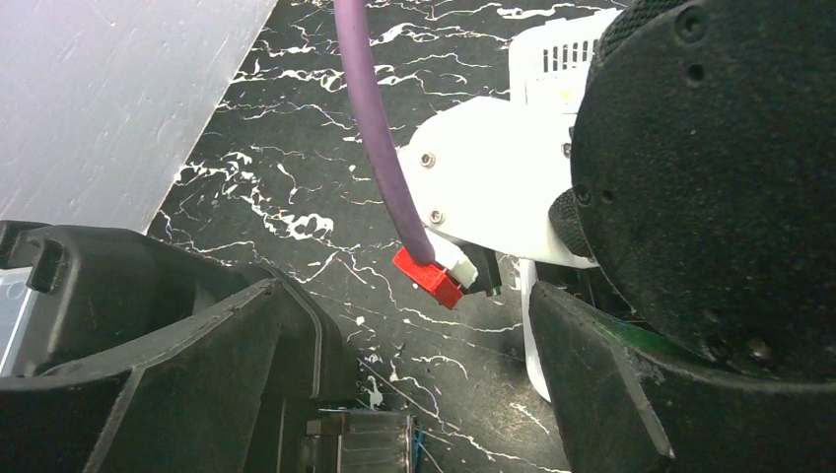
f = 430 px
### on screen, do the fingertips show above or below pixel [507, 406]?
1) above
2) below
1

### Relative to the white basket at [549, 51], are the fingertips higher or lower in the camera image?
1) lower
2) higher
1

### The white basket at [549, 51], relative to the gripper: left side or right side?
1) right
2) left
1

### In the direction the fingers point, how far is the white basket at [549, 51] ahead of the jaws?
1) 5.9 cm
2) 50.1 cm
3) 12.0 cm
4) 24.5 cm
4

